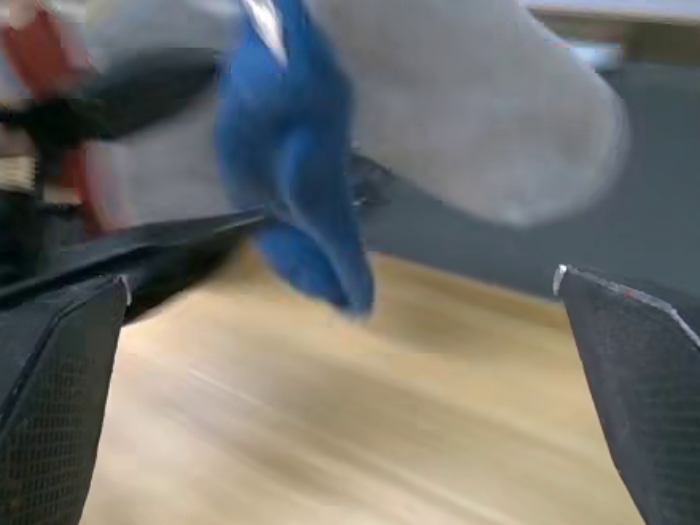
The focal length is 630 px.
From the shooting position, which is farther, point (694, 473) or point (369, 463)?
point (369, 463)

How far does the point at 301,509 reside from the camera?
33.4 cm

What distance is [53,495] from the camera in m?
0.070

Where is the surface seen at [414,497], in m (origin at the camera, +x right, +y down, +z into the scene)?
(0.031, 0.116, 0.318)

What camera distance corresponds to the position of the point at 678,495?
0.078m

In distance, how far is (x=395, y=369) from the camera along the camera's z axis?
34.8cm

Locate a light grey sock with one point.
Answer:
(465,83)

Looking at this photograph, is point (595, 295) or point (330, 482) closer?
point (595, 295)

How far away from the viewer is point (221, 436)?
36.7 cm

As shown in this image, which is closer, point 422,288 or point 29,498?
point 29,498

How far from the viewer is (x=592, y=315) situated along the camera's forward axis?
0.323 ft

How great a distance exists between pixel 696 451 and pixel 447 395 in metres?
0.262

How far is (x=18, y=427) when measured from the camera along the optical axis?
62 millimetres

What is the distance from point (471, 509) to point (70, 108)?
0.250 metres

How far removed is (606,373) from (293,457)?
10.97 inches

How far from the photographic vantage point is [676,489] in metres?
0.078

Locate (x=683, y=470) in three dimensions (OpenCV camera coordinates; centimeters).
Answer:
(3.8, 2.4, 7.7)
